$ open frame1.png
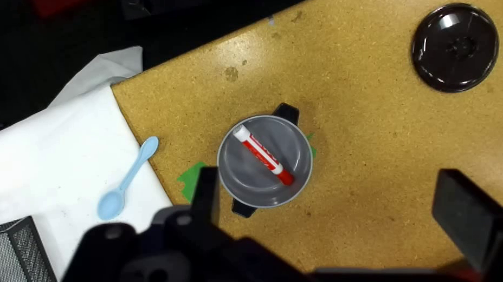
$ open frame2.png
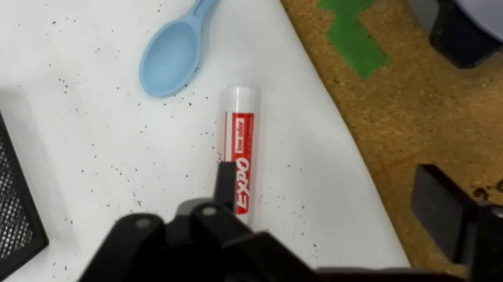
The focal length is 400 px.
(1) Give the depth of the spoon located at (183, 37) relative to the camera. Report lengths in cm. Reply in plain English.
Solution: Maybe 24.7 centimetres.
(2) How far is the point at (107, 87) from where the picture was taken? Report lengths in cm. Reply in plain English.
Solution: About 25.4 centimetres.
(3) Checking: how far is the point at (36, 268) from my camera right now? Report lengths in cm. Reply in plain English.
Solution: Around 26.9 centimetres.
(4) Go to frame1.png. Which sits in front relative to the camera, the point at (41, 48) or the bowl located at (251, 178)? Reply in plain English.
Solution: It looks like the bowl located at (251, 178) is nearer.
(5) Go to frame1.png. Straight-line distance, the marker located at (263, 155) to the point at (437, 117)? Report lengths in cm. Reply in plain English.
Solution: Around 26.2 centimetres, point to point.
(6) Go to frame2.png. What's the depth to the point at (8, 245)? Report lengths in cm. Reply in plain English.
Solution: That's 23.2 centimetres.
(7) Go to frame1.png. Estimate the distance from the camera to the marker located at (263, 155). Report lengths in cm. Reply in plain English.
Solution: Around 52.5 centimetres.
